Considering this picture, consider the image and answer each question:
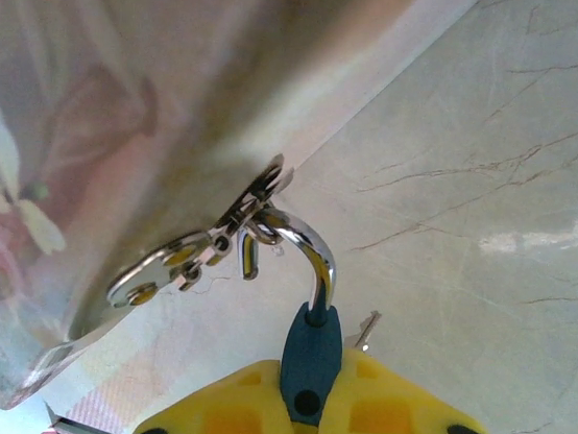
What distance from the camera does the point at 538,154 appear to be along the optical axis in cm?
9.3

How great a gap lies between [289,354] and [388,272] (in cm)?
6.0

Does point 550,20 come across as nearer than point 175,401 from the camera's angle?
Yes

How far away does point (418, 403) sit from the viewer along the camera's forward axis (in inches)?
2.66

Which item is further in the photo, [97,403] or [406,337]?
[97,403]

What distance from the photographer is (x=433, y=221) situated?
0.379 feet

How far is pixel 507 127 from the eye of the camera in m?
0.09

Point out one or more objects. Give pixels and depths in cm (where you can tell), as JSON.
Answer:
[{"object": "pink tin", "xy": [95, 99]}, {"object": "blue padlock", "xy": [312, 341], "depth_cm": 8.4}, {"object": "hasp", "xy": [178, 261]}]

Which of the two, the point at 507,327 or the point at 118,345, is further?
the point at 118,345

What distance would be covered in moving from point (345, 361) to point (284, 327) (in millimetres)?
93

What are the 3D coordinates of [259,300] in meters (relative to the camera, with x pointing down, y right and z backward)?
(0.036, -0.013, -0.177)

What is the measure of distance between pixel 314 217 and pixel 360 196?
20mm

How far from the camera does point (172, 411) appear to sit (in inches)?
2.64

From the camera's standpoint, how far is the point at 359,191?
0.409ft

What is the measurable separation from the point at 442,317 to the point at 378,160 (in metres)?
0.06

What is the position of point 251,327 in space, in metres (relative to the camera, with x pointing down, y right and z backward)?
(0.051, -0.017, -0.189)

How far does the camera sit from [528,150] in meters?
0.09

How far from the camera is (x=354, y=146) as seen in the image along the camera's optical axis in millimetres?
119
